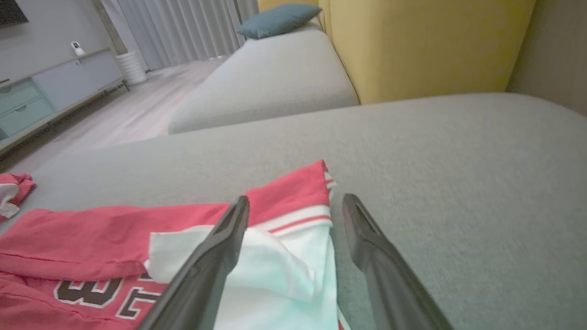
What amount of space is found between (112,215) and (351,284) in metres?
0.248

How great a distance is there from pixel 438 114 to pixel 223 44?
12.571 feet

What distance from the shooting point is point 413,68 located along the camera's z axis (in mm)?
498

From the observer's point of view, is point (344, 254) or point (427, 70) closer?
point (344, 254)

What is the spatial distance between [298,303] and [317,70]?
2.329ft

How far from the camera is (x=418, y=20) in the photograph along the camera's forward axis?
1.476ft

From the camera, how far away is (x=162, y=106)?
6.775 ft

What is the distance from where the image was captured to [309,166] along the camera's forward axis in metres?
0.227

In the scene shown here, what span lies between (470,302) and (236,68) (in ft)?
3.179

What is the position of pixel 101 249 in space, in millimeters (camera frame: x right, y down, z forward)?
(-197, 86, 224)

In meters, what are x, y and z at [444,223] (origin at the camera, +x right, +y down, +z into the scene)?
(0.132, 0.052, 0.198)

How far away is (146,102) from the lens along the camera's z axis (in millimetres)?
2268

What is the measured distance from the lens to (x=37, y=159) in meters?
1.623

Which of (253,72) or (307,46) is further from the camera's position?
(307,46)

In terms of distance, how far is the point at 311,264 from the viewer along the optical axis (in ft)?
0.557

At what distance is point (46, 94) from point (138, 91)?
36.00 inches

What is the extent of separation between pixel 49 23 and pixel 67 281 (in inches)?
133.60

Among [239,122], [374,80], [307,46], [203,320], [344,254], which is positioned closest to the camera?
[203,320]

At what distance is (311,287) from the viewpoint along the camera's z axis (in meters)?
0.150

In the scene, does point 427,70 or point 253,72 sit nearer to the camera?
point 427,70

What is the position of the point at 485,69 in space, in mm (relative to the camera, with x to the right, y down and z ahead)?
(404, -201, 490)

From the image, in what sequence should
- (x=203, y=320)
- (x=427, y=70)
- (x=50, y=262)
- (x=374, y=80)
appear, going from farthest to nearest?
(x=374, y=80)
(x=427, y=70)
(x=50, y=262)
(x=203, y=320)

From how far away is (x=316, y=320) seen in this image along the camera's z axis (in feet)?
0.475
